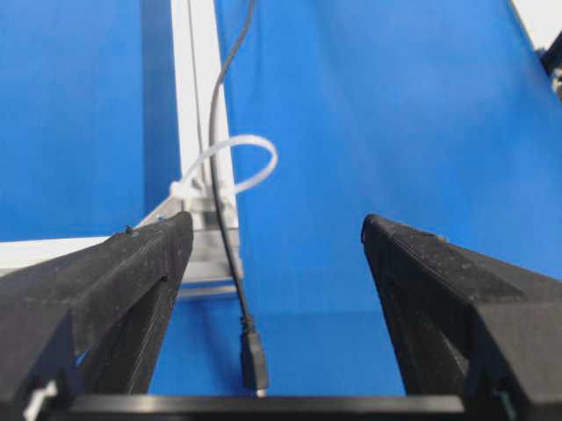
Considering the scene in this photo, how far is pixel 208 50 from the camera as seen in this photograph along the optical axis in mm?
368

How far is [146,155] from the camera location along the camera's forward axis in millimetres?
351

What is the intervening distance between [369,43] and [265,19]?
83mm

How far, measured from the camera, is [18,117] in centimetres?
35.2

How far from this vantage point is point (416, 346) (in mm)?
120

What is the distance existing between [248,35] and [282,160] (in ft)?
0.383

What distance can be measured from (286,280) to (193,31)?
0.179 metres

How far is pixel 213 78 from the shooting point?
357 millimetres

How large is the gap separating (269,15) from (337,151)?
0.444ft

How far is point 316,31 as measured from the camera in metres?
0.435

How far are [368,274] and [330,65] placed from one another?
170 mm

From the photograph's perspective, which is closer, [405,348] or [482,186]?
[405,348]

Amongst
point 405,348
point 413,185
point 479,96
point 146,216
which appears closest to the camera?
point 405,348

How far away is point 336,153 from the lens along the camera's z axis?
37.6 centimetres

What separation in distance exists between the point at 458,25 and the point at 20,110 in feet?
1.137

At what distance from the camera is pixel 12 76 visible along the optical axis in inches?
14.50

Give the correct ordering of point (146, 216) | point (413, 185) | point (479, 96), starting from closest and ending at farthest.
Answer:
point (146, 216)
point (413, 185)
point (479, 96)

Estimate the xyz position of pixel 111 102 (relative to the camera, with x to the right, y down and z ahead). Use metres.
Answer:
(-0.106, -0.069, 0.369)

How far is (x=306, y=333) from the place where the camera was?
1.012ft

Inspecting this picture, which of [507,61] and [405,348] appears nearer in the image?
[405,348]

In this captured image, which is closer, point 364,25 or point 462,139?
point 462,139

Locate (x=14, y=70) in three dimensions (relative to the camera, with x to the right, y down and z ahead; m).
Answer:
(-0.171, -0.091, 0.371)

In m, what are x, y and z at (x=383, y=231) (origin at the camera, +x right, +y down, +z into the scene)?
(0.027, 0.006, 0.133)
